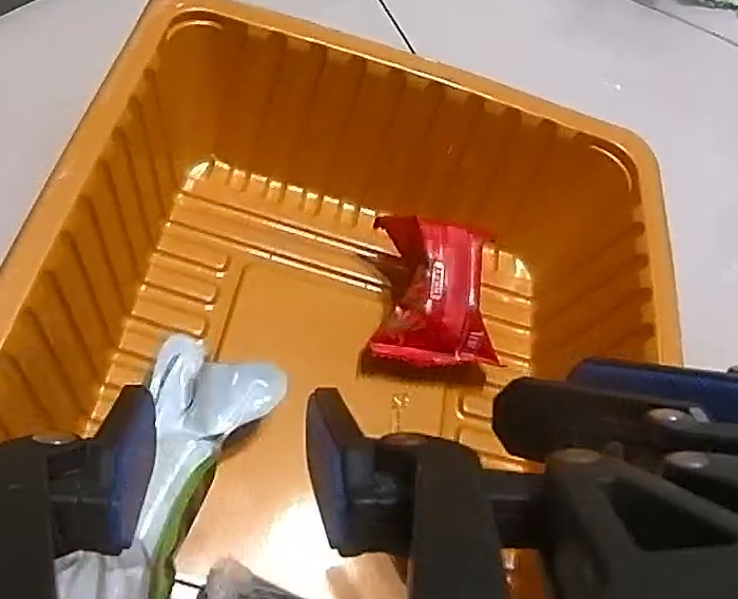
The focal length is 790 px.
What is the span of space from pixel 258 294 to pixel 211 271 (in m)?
0.021

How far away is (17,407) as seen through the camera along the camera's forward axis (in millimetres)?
200

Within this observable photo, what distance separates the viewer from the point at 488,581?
0.239ft

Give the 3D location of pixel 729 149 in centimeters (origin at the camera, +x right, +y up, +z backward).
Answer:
(23.4, 8.8, -46.1)

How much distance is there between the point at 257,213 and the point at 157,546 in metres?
0.154

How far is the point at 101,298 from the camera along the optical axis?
0.251 meters

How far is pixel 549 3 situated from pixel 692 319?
0.797ft

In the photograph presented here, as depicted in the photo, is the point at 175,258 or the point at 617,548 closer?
the point at 617,548

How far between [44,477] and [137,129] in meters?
0.194

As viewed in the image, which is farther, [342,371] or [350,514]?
[342,371]

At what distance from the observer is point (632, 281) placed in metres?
0.285

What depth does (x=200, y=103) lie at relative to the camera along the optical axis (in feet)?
1.004

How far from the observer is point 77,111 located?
329 millimetres

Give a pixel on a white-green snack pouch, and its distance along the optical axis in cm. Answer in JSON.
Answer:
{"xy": [214, 406], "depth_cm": 24.0}

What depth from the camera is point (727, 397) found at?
0.176 m

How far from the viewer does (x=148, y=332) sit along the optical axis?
0.907 ft

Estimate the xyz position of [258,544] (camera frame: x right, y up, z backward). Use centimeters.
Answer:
(-3.4, -8.1, -24.8)

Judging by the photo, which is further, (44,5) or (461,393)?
(44,5)

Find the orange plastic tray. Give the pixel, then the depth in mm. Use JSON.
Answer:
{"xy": [88, 137], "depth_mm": 234}
